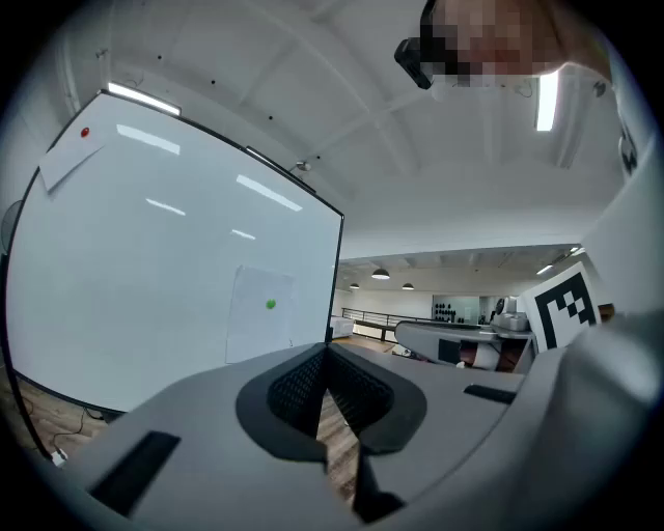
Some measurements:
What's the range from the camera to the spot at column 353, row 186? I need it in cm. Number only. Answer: 313.5
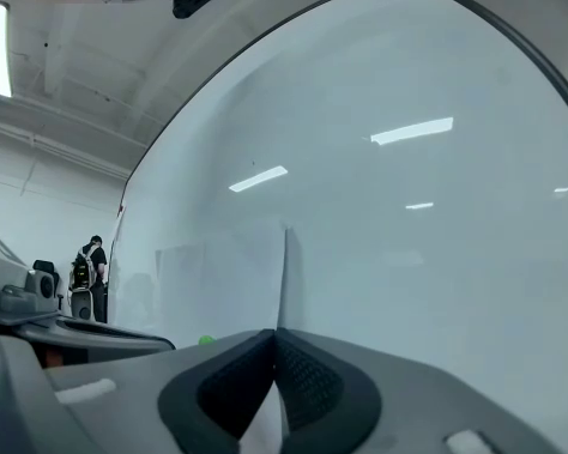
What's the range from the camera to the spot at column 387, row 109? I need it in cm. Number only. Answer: 10.2
